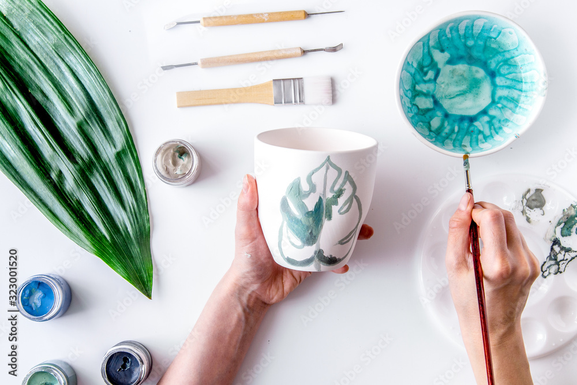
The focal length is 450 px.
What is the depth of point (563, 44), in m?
0.40
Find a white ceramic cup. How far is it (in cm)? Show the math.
Location: (313, 193)
Opposite edges: (307, 271), (318, 127)
Apparent size = sqrt((318 - 307)**2 + (271 - 127)**2) = 144 px
Physical size ~ 9.8 cm
Depth = focal length * physical size / apparent size = 450 * 9.8 / 144 = 30.6 cm
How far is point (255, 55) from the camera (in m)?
0.41
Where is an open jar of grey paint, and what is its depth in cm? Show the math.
Location: (176, 163)
Opposite edges: (156, 149), (198, 176)
Apparent size = sqrt((198 - 156)**2 + (176 - 149)**2) = 50 px
Physical size ~ 4.4 cm
Depth = focal length * physical size / apparent size = 450 * 4.4 / 50 = 39.6 cm
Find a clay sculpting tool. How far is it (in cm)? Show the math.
Location: (254, 56)
Opposite edges: (160, 67), (342, 46)
Apparent size = sqrt((342 - 160)**2 + (67 - 46)**2) = 183 px
Physical size ~ 16.4 cm
Depth = focal length * physical size / apparent size = 450 * 16.4 / 183 = 40.3 cm
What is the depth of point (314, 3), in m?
0.41
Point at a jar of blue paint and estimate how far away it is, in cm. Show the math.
Location: (44, 297)
Opposite edges: (17, 303), (70, 291)
Apparent size = sqrt((70 - 17)**2 + (303 - 291)**2) = 54 px
Physical size ~ 4.9 cm
Depth = focal length * physical size / apparent size = 450 * 4.9 / 54 = 40.8 cm
